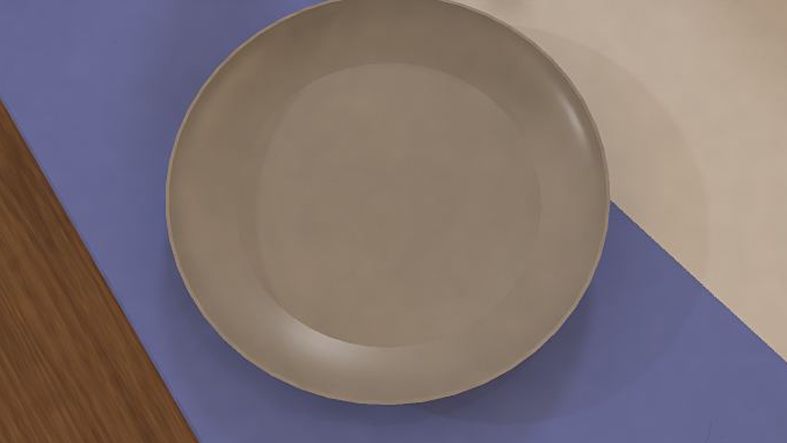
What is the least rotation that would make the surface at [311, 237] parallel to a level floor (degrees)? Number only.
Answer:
0
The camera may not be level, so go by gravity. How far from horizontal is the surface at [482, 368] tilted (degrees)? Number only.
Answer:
42
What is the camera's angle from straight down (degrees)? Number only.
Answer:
21
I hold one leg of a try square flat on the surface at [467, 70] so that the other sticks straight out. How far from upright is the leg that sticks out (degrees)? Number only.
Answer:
26
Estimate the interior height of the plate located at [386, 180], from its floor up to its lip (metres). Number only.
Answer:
0.02
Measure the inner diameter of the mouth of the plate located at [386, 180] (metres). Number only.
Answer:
0.20
